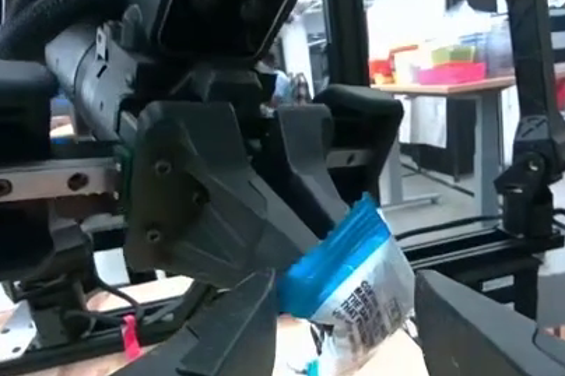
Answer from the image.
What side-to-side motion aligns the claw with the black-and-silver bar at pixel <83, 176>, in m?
0.076 m to the left, more or less.
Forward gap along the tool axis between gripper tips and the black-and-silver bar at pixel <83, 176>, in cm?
About 3.3 cm along the axis.
